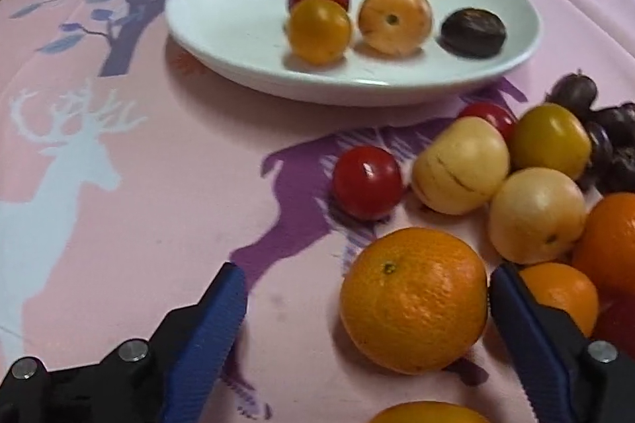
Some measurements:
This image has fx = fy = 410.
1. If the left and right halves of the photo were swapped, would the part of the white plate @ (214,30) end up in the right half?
yes
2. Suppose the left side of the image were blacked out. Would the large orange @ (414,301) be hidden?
no
